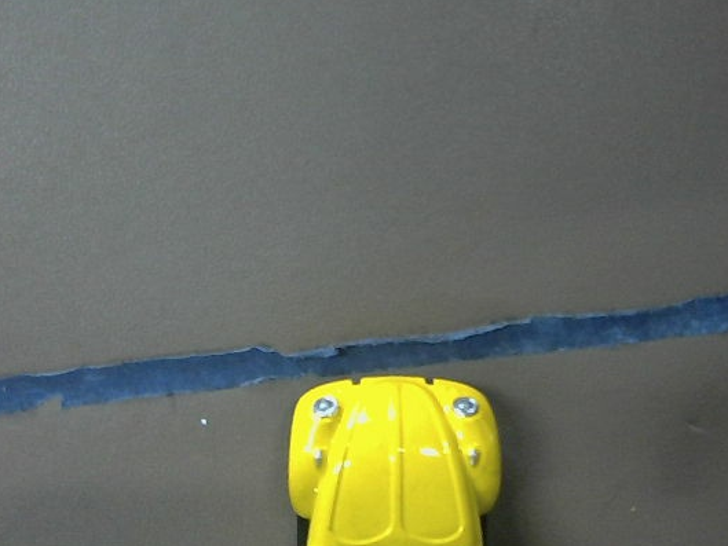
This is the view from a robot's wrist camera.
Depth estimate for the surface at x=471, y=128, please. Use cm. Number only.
15.7
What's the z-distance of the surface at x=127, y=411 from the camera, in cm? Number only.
16.0
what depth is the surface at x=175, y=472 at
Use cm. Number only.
16.1
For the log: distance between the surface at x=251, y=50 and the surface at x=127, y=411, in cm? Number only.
9.4
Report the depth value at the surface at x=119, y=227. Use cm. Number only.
15.8
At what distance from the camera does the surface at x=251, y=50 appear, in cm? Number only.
15.6
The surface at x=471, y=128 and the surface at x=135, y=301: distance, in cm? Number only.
9.3
